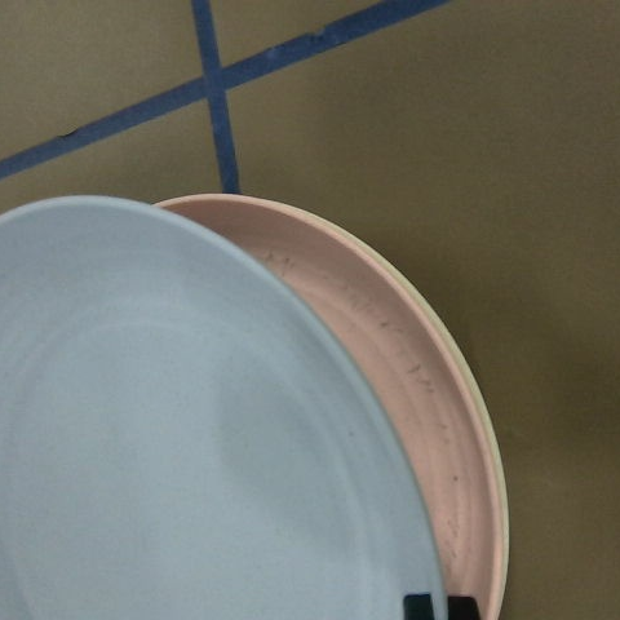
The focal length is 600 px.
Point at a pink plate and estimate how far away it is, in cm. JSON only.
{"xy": [412, 375], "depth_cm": 21.0}
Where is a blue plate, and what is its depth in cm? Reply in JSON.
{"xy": [142, 439], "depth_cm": 20.6}
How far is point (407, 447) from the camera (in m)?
0.215
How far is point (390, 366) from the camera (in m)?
0.213
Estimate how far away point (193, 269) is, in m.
0.187
